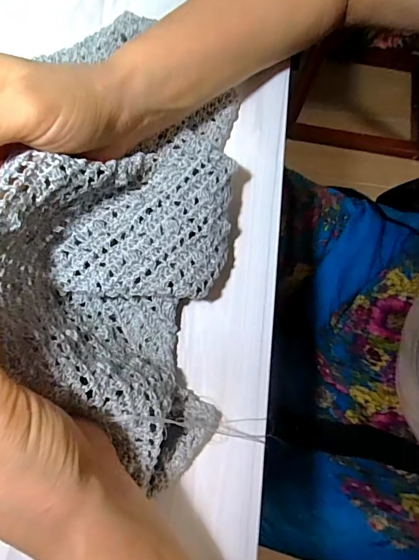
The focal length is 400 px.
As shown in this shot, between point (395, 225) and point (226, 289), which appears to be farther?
point (395, 225)

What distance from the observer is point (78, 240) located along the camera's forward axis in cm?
21.3

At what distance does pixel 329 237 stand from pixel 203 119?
23.5cm

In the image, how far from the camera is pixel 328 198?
0.474 meters

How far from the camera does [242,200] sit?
273 mm

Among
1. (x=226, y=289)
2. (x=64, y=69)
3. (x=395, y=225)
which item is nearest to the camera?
(x=64, y=69)

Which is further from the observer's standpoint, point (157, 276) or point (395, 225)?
point (395, 225)

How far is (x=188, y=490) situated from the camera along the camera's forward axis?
0.759ft

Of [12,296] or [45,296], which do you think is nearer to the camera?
[12,296]

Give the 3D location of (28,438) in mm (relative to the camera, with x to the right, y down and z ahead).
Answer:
(-63, 53, 136)

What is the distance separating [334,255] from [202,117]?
0.824 ft

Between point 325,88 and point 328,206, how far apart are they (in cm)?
83.5

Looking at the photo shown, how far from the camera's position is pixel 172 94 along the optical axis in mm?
212

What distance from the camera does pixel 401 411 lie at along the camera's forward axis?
0.402 meters

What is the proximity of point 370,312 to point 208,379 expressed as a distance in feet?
0.839

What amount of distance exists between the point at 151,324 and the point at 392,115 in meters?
1.232

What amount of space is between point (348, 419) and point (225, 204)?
0.329 meters

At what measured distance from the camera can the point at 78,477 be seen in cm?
14.5

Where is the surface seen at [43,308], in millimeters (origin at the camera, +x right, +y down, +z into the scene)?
(-89, 13, 204)

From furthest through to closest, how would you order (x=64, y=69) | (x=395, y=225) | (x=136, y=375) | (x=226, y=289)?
(x=395, y=225), (x=226, y=289), (x=136, y=375), (x=64, y=69)

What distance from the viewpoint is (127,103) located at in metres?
0.188

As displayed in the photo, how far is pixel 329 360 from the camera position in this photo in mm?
469

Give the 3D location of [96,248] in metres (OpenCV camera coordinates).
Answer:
(-0.064, -0.019, 0.214)
